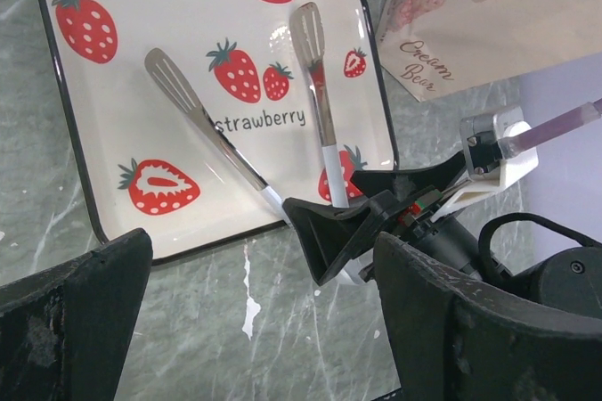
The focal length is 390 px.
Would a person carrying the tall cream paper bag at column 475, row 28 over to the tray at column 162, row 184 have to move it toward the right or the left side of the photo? Left.
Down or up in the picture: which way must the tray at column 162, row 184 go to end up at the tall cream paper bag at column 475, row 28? Up.
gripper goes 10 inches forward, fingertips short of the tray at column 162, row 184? No.
